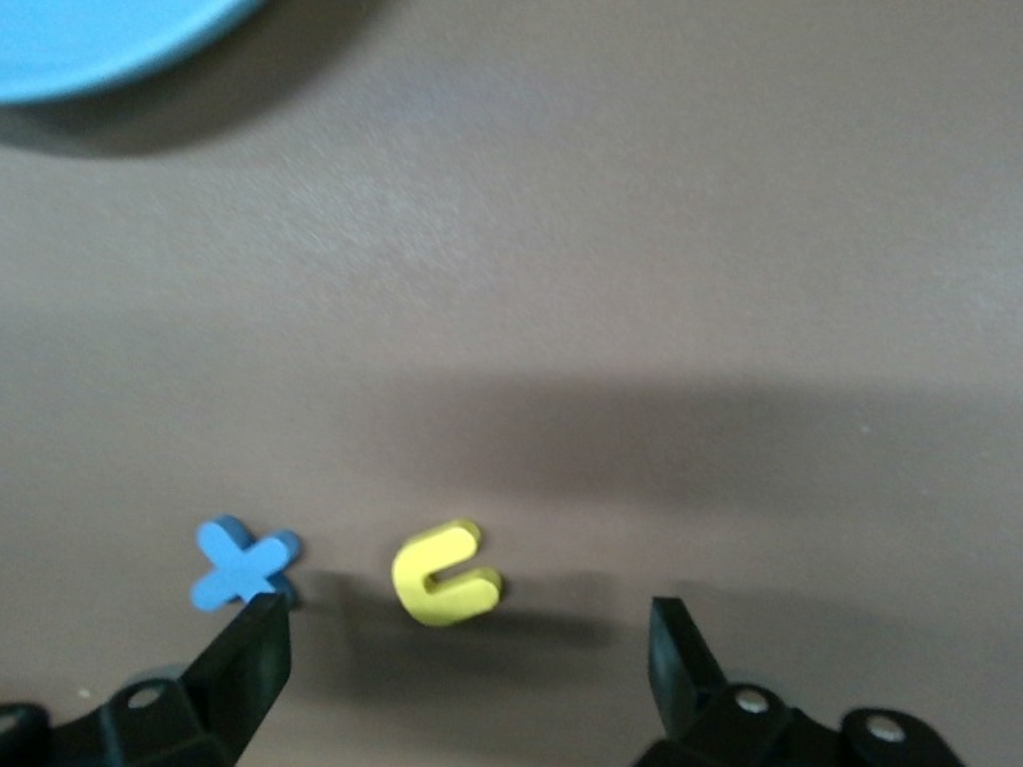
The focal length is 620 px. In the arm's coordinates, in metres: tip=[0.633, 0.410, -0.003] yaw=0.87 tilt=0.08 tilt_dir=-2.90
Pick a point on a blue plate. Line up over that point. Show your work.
Blue plate: pixel (61, 47)
Where the gripper would land: (474, 611)
Gap right in the picture ≈ -0.097 m
Gap up in the picture ≈ 0.143 m
Picture right, in the arm's axes = (cos(yaw), sin(yaw)) = (cos(0.87), sin(0.87)) = (0.645, 0.764)
Picture up, in the arm's axes = (-sin(yaw), cos(yaw)) = (-0.764, 0.645)
Move = gap right · picture right + gap up · picture up = -0.097 · (0.645, 0.764) + 0.143 · (-0.764, 0.645) = (-0.172, 0.018) m
Target = tip + move = (0.633, 0.410) + (-0.172, 0.018) = (0.461, 0.428) m
Length of the move = √((-0.172)² + 0.018²) = 0.173 m
Already lined up (within 0.02 m)? 0.173 ≥ 0.02, so no
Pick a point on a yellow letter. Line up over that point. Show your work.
Yellow letter: pixel (438, 603)
Where the gripper would land: (474, 611)
Gap right in the picture ≈ -0.008 m
Gap up in the picture ≈ 0.005 m
Picture right, in the arm's axes = (cos(yaw), sin(yaw)) = (cos(0.87), sin(0.87)) = (0.645, 0.764)
Picture up, in the arm's axes = (-sin(yaw), cos(yaw)) = (-0.764, 0.645)
Move = gap right · picture right + gap up · picture up = -0.008 · (0.645, 0.764) + 0.005 · (-0.764, 0.645) = (-0.009, -0.003) m
Target = tip + move = (0.633, 0.410) + (-0.009, -0.003) = (0.624, 0.407) m
Length of the move = √((-0.009)² + (-0.003)²) = 0.009 m
Already lined up (within 0.02 m)? 0.009 < 0.02, so yes
